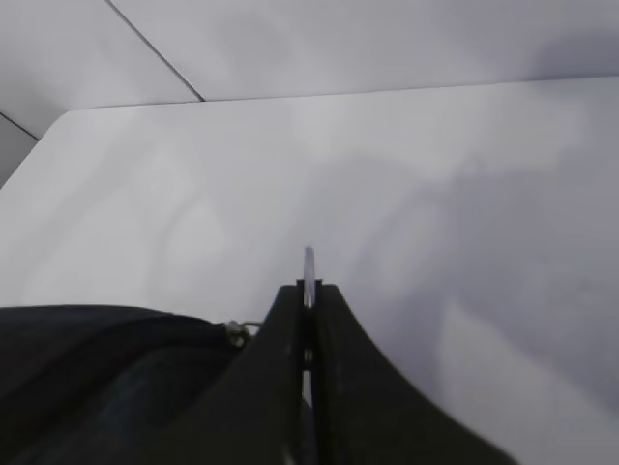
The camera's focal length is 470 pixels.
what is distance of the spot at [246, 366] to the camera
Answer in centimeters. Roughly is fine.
8 cm
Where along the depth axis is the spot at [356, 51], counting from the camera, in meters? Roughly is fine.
0.31 m
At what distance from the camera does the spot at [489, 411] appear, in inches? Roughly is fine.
7 in
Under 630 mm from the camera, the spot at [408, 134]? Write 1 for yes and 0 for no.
1
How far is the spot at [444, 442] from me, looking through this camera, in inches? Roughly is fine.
2 in
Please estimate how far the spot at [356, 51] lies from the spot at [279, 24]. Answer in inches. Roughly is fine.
2 in
